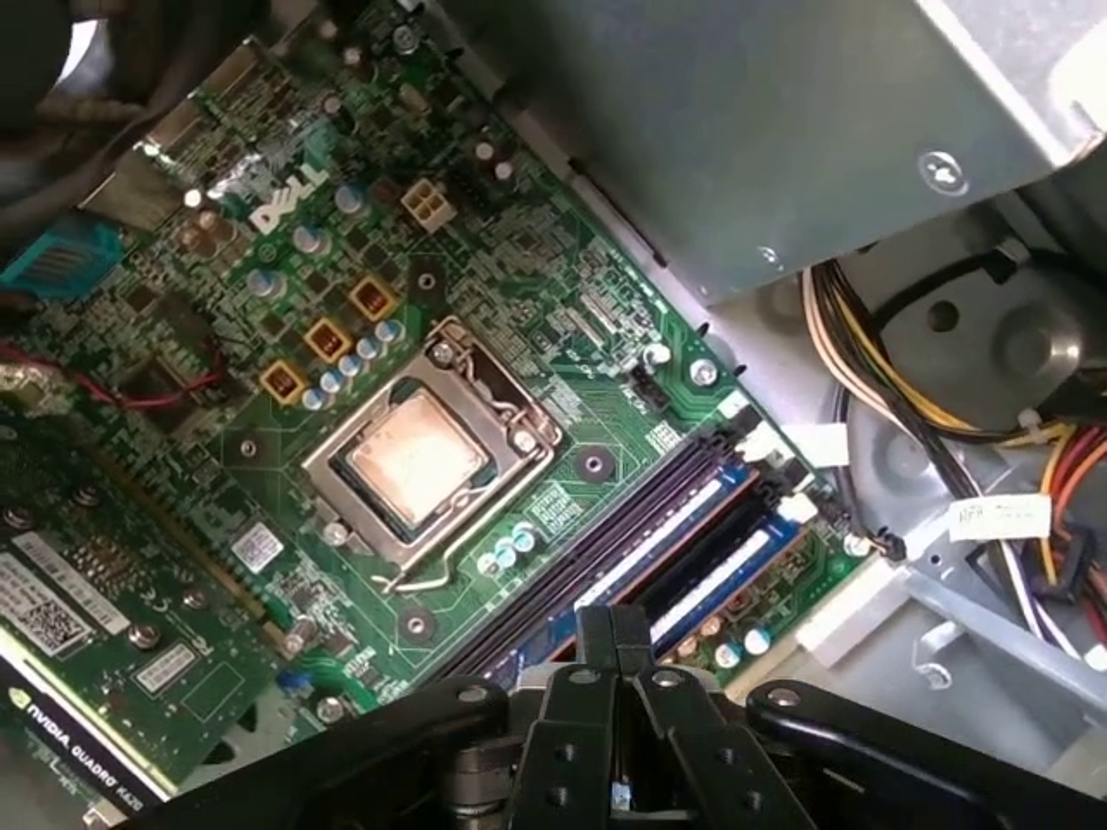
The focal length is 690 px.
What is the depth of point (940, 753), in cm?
8.9
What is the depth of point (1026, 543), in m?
0.199
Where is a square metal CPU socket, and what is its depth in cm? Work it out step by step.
Pixel: (447, 441)
Edges: (355, 533), (511, 377)
Apparent size = √((511 − 355)² + (533 − 377)²) = 221 px
Real size ≈ 6.7 cm
Distance from the camera = focal length × real size / apparent size = 690 × 6.7 / 221 = 20.9 cm
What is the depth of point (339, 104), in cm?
19.2
